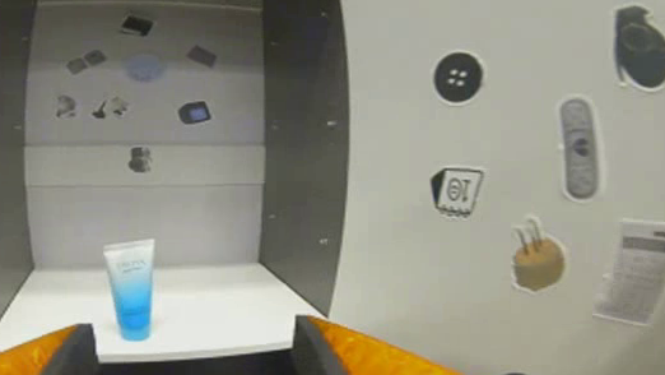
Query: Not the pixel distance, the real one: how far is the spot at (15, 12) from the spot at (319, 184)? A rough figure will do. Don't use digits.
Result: Forty-six centimetres
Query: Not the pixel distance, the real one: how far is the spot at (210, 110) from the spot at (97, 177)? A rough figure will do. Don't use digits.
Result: Twenty-one centimetres
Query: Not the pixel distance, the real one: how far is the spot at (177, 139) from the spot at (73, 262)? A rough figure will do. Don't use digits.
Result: Twenty-eight centimetres
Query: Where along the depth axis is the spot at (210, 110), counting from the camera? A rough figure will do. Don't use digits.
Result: Sixty-two centimetres
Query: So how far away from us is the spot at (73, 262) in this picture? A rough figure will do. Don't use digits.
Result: Fifty-three centimetres
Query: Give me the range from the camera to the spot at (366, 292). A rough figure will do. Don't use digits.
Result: Thirty-eight centimetres
